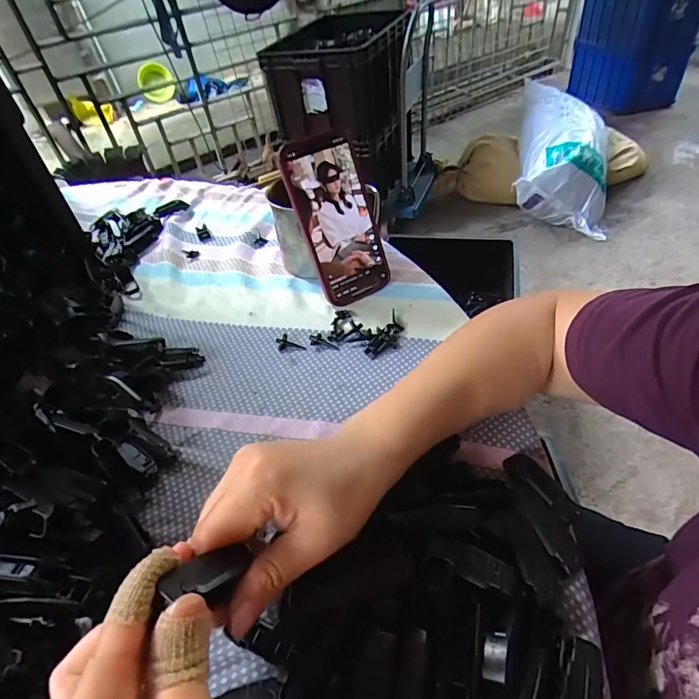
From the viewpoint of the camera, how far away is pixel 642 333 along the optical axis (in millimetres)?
261

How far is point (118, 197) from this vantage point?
0.71 m

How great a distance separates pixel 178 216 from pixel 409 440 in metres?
0.52

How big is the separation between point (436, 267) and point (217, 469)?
123.4 centimetres

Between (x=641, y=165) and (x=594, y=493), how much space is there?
76.07 inches

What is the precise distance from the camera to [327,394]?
383 millimetres

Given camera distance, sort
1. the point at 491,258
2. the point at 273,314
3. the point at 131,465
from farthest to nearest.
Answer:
the point at 491,258
the point at 273,314
the point at 131,465

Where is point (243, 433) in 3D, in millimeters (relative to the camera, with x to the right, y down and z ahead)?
(-88, 69, 362)

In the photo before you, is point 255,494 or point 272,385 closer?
point 255,494

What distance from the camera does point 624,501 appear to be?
108.4 cm

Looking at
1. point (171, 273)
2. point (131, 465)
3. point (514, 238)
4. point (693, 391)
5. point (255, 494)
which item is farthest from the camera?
point (514, 238)

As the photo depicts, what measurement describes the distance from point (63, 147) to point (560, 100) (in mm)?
2467

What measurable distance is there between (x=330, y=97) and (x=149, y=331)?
5.309ft

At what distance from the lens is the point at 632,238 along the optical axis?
1.92 m

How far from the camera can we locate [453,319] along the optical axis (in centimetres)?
43.0

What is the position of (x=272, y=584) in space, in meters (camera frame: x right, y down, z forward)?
(-0.035, 0.107, 0.199)

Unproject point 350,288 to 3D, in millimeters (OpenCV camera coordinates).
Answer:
(1, -64, 460)

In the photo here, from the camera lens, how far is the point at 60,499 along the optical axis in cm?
27.6

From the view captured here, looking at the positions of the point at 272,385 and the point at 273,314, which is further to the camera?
the point at 273,314

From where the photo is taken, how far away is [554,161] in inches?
74.52

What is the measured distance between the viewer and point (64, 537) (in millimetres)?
269

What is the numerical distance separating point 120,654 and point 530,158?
215.4 cm

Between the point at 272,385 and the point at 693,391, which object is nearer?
the point at 693,391
